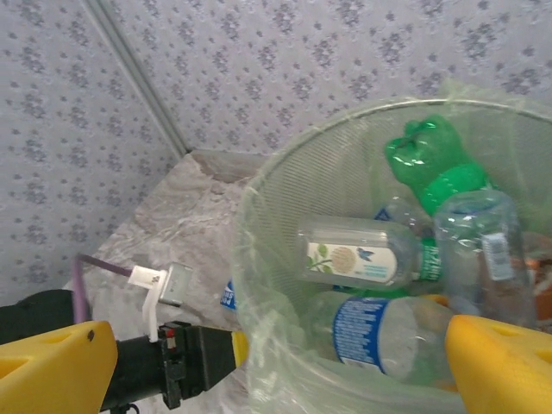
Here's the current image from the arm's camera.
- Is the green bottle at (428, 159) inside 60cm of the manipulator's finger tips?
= yes
